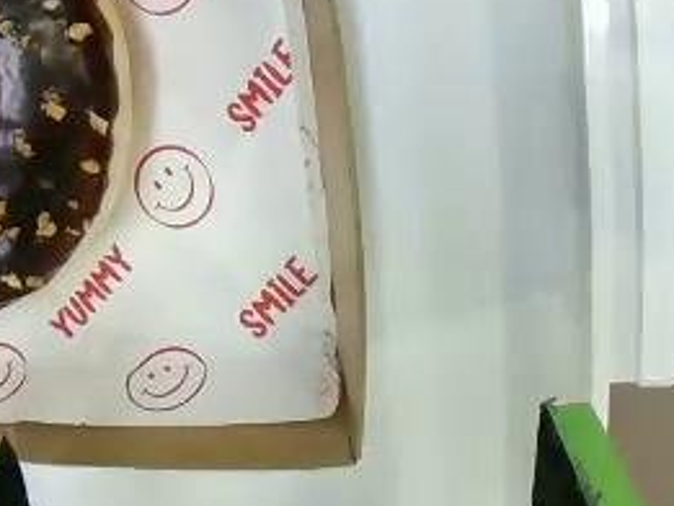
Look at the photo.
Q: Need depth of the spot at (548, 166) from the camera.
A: about 6.9 inches
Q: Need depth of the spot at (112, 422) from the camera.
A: about 7.4 inches
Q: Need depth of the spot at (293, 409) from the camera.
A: about 8.0 inches
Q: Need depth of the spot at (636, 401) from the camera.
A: about 7.8 inches
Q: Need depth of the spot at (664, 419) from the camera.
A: about 7.8 inches
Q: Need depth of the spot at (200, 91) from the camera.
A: about 7.3 inches
